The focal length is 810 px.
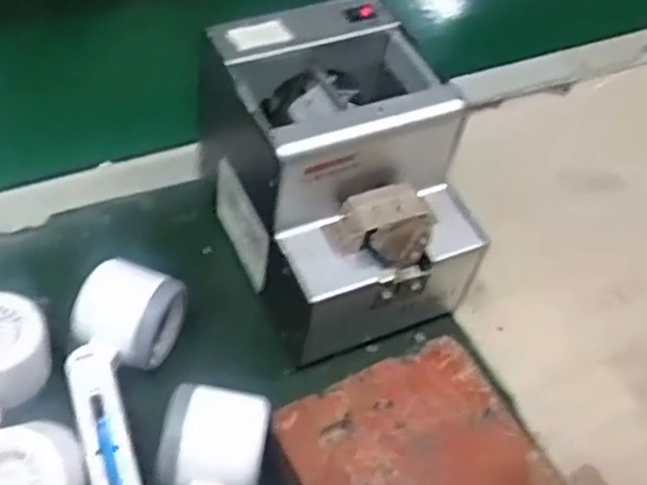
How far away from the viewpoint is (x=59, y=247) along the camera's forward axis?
54.7 centimetres

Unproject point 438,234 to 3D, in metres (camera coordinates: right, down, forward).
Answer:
(0.070, -0.005, 0.504)

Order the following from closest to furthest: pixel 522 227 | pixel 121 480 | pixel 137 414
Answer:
pixel 121 480
pixel 137 414
pixel 522 227

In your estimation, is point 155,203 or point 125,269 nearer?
point 125,269

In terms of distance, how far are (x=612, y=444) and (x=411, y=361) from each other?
5.67 inches

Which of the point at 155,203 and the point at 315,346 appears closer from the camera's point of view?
the point at 315,346

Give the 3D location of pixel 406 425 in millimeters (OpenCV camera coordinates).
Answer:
(47, 104, 469)

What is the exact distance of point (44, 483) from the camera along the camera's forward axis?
1.322 ft

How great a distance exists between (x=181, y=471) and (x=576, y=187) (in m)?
0.392

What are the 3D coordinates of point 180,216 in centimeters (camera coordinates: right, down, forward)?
(-10.5, -1.9, 58.9)

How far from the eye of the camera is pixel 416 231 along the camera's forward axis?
494mm

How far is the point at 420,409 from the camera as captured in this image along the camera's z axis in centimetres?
47.6

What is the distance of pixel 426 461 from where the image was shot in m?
0.457

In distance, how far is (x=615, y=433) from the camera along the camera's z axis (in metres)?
0.529

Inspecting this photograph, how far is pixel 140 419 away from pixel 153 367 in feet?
0.105

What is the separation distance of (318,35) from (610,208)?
29.0 cm

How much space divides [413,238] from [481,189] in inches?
6.19

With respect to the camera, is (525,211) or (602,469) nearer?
(602,469)

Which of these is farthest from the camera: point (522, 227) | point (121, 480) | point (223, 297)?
point (522, 227)

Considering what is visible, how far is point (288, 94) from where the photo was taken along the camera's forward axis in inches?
20.90

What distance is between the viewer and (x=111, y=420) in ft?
1.473

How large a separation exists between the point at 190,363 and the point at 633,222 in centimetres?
36.7

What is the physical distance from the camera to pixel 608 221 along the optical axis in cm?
64.8
